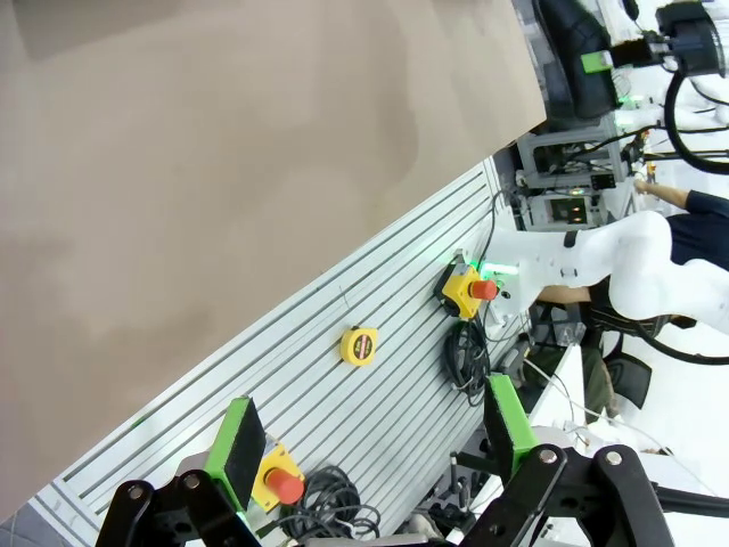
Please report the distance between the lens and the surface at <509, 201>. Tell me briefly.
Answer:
The camera sees the surface at <509, 201> at a depth of 2593 mm.
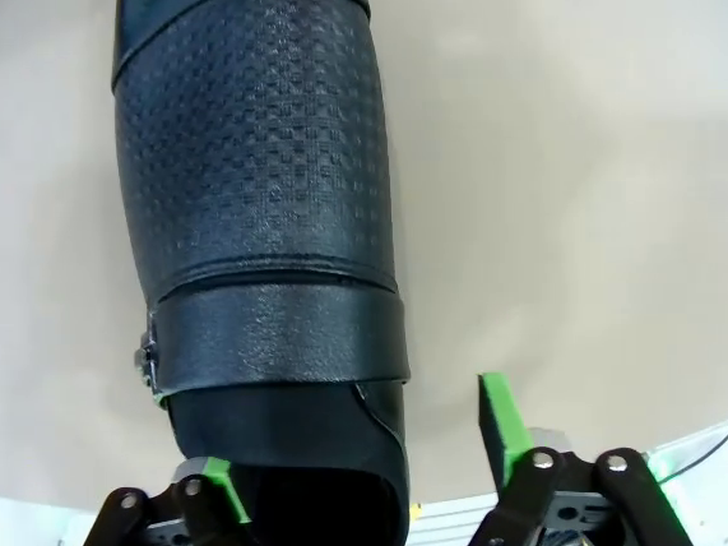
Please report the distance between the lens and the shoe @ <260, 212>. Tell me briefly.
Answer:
The camera sees the shoe @ <260, 212> at a depth of 107 mm.
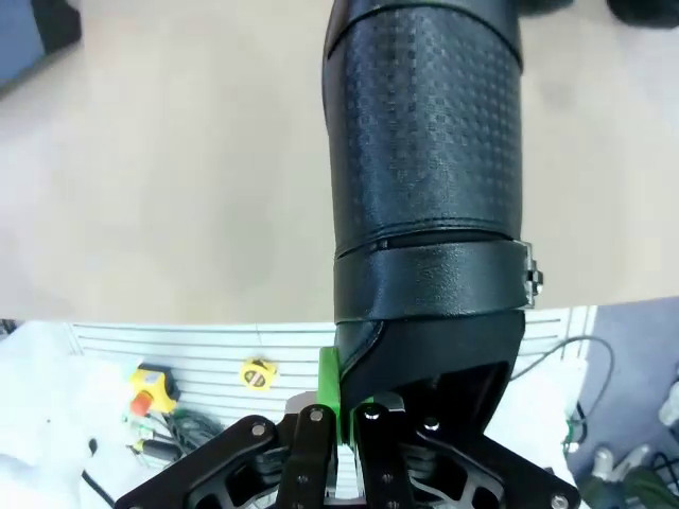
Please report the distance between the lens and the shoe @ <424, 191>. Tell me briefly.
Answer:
The camera sees the shoe @ <424, 191> at a depth of 95 mm.
